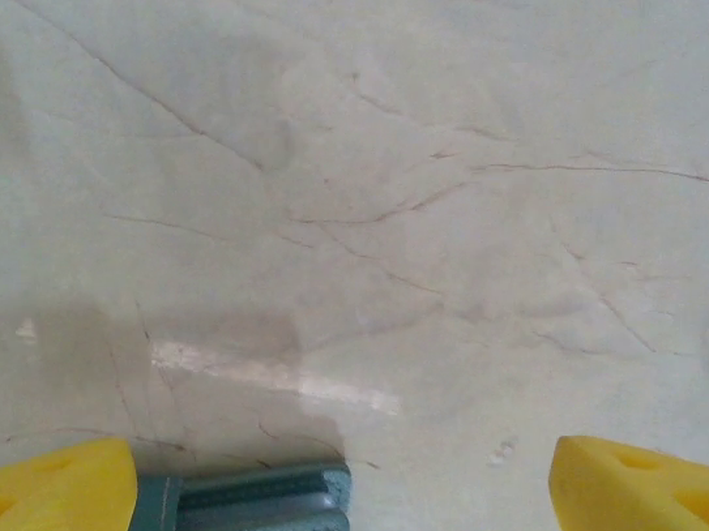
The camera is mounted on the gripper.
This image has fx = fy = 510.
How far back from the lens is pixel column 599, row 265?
~13.6 centimeters.

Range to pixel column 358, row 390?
~12.7 centimeters.

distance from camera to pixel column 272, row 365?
~11.8 centimeters.

